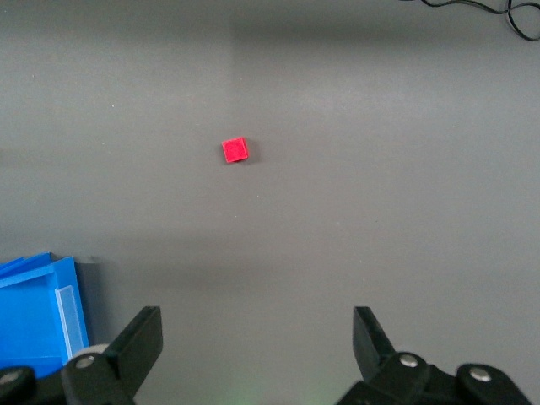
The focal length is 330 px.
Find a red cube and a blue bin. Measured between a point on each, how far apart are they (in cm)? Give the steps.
Red cube: pixel (234, 148), depth ~ 57.5 cm
Blue bin: pixel (42, 318), depth ~ 61.4 cm
Difference in the image plane ~ 48.7 cm
Depth difference = 61.4 - 57.5 = 3.9 cm
Distance = sqrt(difference in the image plane**2 + depth difference**2) = sqrt(48.7**2 + 3.9**2) = 48.9 cm
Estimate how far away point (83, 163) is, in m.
0.596
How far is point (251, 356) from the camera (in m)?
0.656
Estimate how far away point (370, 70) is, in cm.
55.7
